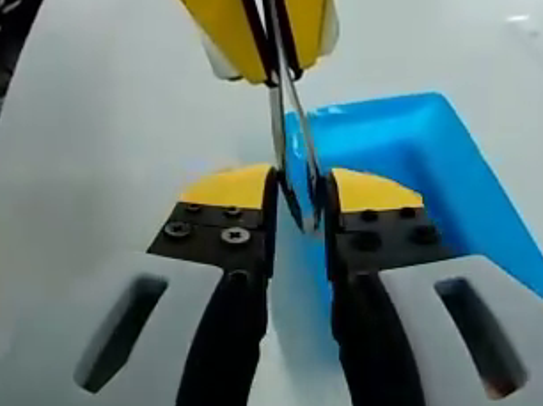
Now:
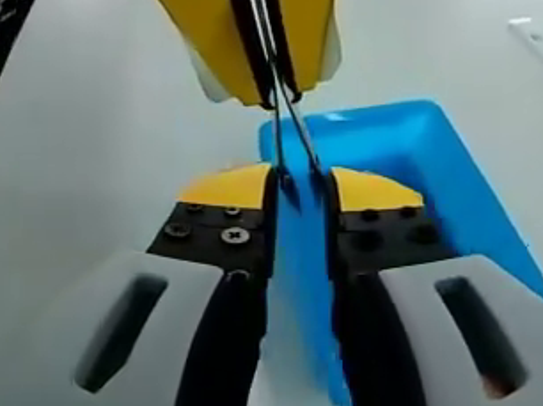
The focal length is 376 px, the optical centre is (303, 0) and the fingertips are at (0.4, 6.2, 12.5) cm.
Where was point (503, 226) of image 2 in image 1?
[511, 219]
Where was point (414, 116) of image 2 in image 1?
[420, 107]
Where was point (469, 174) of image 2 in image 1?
[476, 166]
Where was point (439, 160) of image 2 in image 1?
[446, 152]
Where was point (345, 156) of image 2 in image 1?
[351, 148]
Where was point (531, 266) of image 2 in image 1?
[537, 257]
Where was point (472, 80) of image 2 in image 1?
[473, 75]
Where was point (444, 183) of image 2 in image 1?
[451, 175]
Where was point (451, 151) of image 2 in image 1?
[458, 143]
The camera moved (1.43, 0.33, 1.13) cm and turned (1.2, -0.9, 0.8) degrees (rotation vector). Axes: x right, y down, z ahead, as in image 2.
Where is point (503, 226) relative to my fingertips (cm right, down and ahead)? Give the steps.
In image 1: (511, 219)
Lens distortion: too large to triangulate
Estimated depth ≈ 15.9 cm
Right of the camera ≈ 11.0 cm
Down from the camera ≈ 12.5 cm
Offset = (right, down, depth) − fingertips = (11.0, 12.5, 15.9) − (0.4, 6.2, 12.5) = (10.6, 6.3, 3.4) cm
If I closed now, would that point be between the fingertips? no
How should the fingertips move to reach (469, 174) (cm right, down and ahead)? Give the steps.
In image 1: (476, 166)
Lens distortion: too large to triangulate
Estimated depth ≈ 19.3 cm
Right of the camera ≈ 10.0 cm
Down from the camera ≈ 10.5 cm
Offset = (right, down, depth) − fingertips = (10.0, 10.5, 19.3) − (0.4, 6.2, 12.5) = (9.6, 4.3, 6.8) cm
If I closed now, would that point be between the fingertips? no
